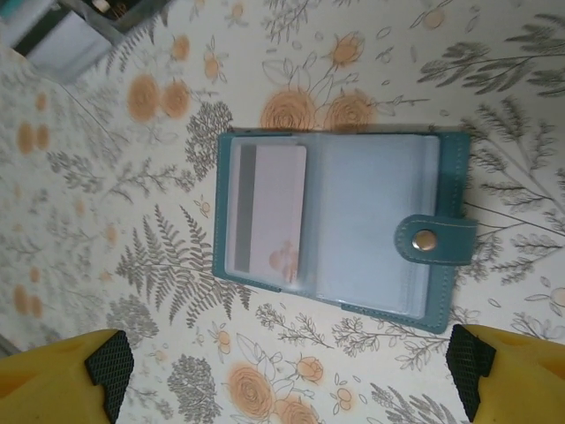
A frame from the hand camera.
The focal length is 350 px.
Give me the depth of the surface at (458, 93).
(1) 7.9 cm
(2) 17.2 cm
(2)
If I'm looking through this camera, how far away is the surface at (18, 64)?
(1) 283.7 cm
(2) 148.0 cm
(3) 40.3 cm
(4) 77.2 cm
(3)
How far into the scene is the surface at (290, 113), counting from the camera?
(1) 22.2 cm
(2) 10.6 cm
(1)
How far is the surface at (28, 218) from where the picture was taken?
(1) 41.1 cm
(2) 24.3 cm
(1)
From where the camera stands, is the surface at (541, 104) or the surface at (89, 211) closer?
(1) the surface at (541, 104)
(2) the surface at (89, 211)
(1)
